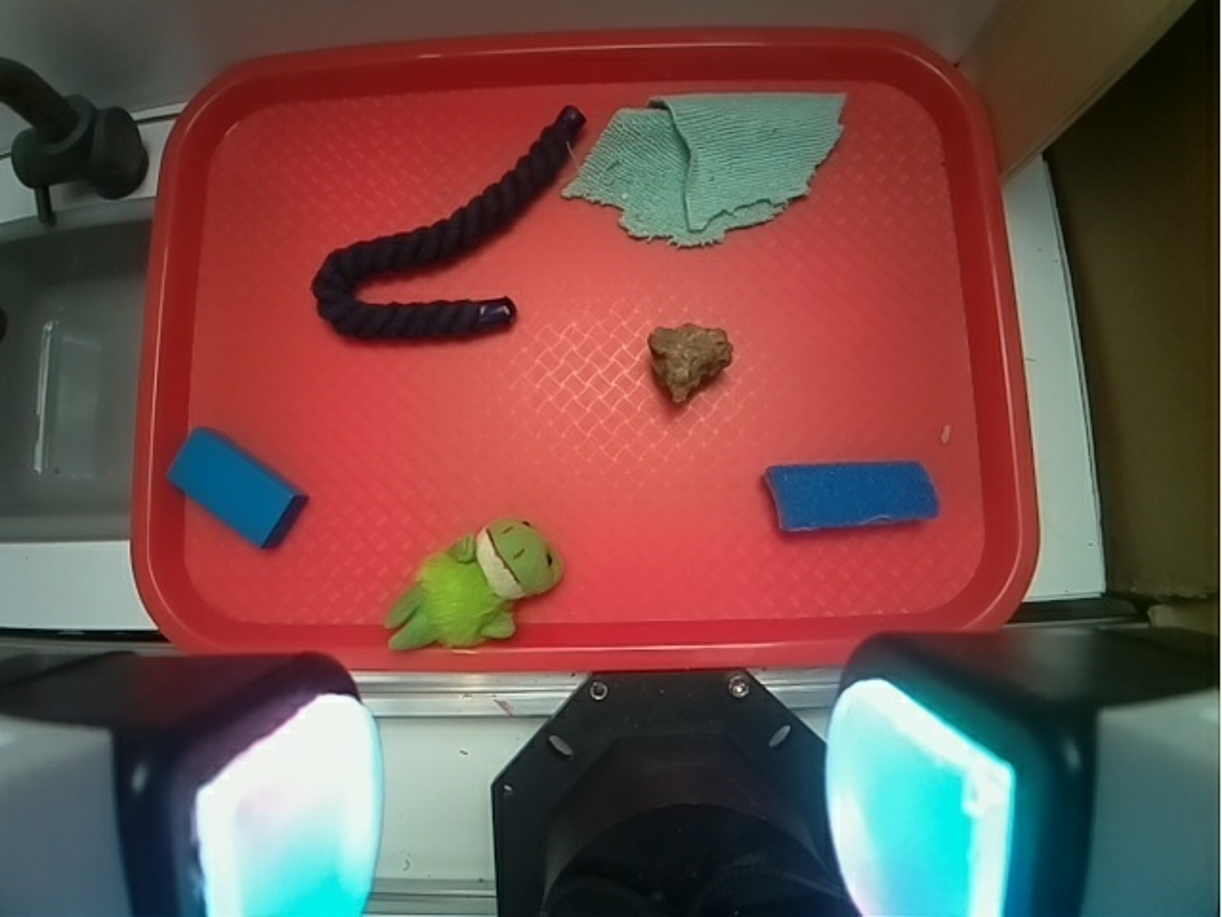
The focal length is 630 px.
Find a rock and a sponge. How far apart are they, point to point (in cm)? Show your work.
Rock: pixel (688, 358), depth ≈ 27.7 cm
Sponge: pixel (852, 495), depth ≈ 27.6 cm
Difference across the image ≈ 9.5 cm
Depth difference = 27.7 - 27.6 = 0.1 cm
Straight-line distance = √(difference across the image² + depth difference²) = √(9.5² + 0.1²) = 9.5 cm
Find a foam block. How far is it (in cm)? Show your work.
Pixel: (237, 488)
Edge pixels: (213, 516), (255, 460)
Size in pixels = √((255 - 213)² + (516 - 460)²) = 70 px
Physical size ≈ 3.3 cm
Depth = focal length × physical size / size in pixels = 630 × 3.3 / 70 = 29.7 cm
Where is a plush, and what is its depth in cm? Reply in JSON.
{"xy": [480, 581], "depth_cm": 25.9}
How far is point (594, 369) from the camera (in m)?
0.295
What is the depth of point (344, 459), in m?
0.294
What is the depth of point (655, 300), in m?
0.298
